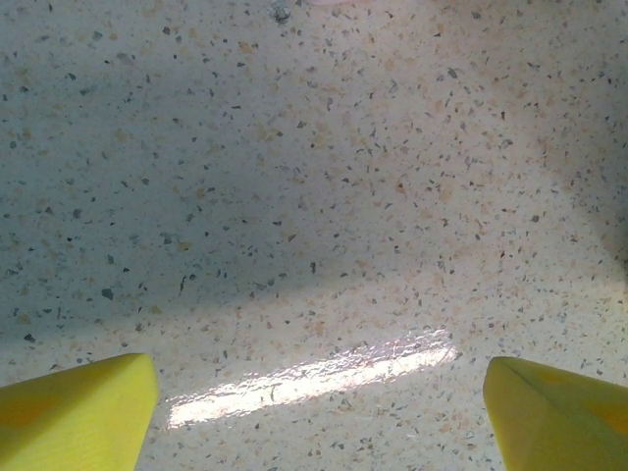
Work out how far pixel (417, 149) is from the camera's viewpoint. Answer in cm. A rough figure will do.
15
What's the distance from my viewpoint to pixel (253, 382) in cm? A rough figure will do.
15
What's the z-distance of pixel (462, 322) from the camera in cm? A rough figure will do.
17
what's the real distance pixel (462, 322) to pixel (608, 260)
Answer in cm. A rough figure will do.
8
